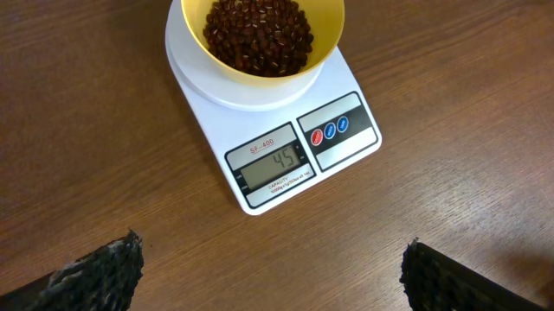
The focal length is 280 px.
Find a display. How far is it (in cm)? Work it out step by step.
Position in the image: (281, 161)
Endpoints: (245, 179), (295, 153)
Apparent size = √((295 − 245)² + (179 − 153)²) = 56 px
Physical size ≈ 5.1 cm
Depth = focal length × physical size / apparent size = 280 × 5.1 / 56 = 25.5 cm
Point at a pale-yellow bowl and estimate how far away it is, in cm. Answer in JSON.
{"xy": [330, 25], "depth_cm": 22.6}
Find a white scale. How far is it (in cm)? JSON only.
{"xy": [291, 130], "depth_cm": 25.7}
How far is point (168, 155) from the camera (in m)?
0.258
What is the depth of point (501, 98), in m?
0.326
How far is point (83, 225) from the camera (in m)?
0.238
